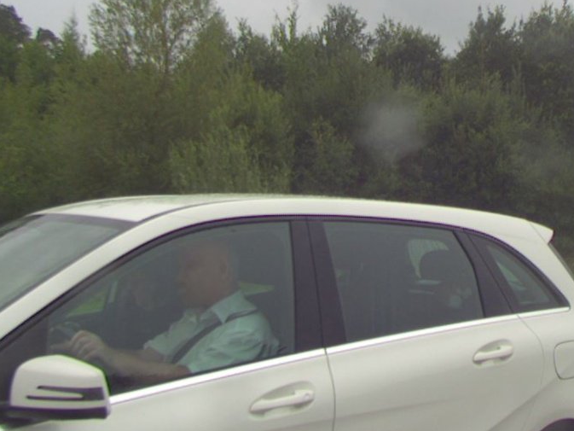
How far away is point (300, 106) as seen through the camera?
1297 inches

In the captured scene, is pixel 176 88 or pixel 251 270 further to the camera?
pixel 176 88

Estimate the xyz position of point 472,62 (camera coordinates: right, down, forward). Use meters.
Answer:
(11.07, -8.69, 49.20)

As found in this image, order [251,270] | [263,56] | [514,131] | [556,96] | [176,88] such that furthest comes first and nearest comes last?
[263,56], [556,96], [514,131], [176,88], [251,270]

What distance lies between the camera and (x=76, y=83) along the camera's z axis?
2616 centimetres

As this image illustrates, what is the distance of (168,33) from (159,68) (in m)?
1.49

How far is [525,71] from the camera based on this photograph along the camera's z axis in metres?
48.3

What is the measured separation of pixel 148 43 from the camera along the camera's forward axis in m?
26.3

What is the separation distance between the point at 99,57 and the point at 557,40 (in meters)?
30.5

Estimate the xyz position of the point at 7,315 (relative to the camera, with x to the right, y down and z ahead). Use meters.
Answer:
(-1.09, 0.38, 3.48)

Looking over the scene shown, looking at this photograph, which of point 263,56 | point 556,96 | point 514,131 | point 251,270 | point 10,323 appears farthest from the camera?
point 263,56

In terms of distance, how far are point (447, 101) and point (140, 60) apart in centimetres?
1805

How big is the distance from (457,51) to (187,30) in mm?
27864

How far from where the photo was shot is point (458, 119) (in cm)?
3713

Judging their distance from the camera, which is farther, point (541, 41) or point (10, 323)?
point (541, 41)

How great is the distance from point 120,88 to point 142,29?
176cm

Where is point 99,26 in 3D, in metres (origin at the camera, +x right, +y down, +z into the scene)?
(-5.59, -5.50, 26.37)

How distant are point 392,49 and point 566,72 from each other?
34.7 ft

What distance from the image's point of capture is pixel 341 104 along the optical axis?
32.2m

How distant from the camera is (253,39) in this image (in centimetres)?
5069

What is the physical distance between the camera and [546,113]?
46.3 meters

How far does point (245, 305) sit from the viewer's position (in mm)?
3998

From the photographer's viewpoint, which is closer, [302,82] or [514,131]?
[302,82]
